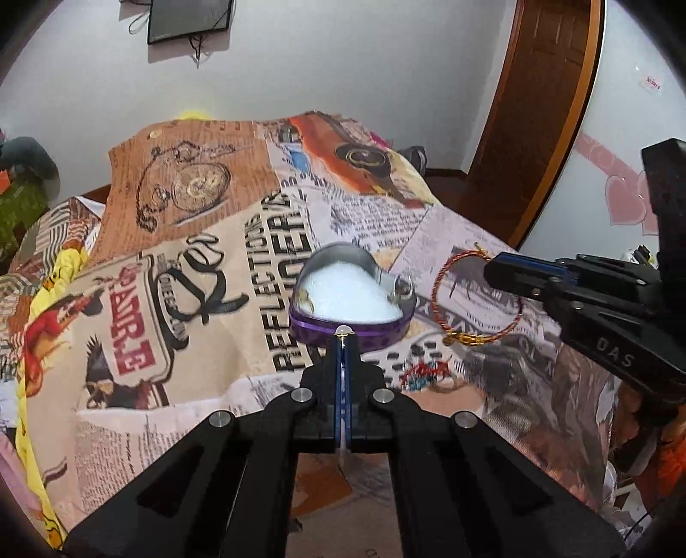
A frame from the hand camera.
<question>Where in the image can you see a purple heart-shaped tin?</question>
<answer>(388, 337)</answer>
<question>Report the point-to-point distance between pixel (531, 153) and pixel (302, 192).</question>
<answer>181.6 cm.</answer>
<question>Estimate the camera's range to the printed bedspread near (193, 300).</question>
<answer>23.1 cm.</answer>
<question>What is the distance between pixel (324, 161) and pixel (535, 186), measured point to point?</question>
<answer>164.1 cm.</answer>
